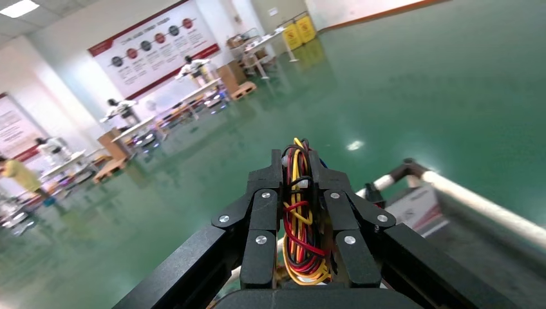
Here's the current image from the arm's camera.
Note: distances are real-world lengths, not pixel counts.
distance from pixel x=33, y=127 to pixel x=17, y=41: 2018 mm.
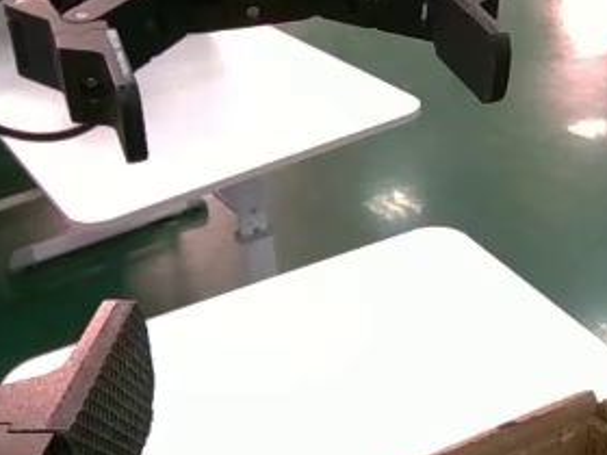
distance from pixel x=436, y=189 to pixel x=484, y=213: 185 mm.
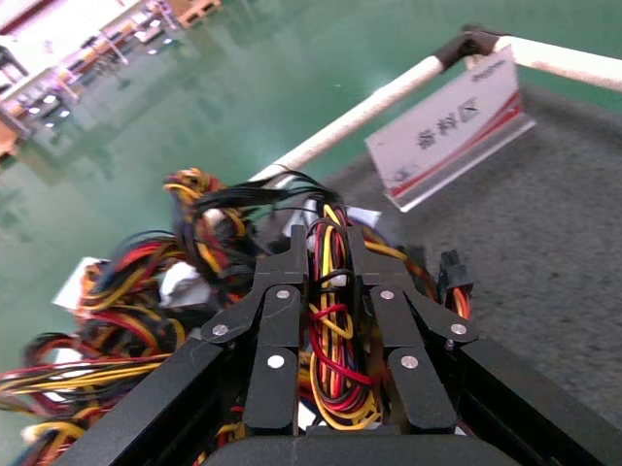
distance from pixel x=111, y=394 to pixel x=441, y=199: 439 mm.
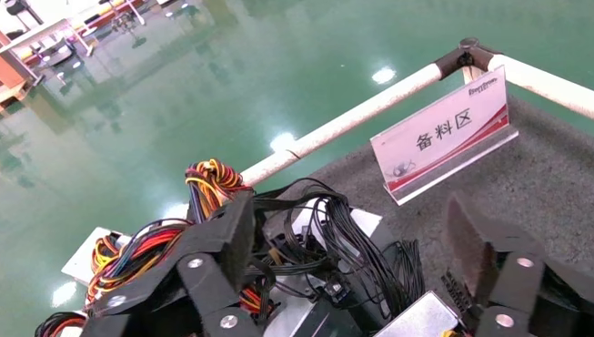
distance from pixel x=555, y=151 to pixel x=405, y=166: 208 mm.
